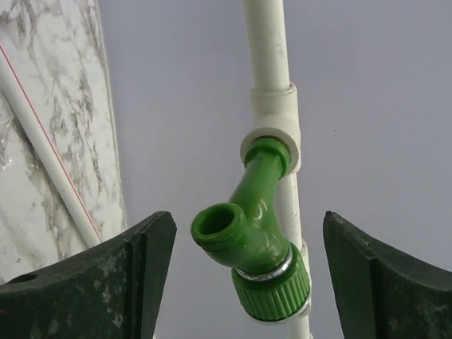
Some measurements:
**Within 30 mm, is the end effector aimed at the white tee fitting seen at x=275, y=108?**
Yes

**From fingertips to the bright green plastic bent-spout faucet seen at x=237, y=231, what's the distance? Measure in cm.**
4.0 cm

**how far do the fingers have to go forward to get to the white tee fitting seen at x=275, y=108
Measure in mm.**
81 mm

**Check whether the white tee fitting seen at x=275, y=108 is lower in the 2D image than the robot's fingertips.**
No

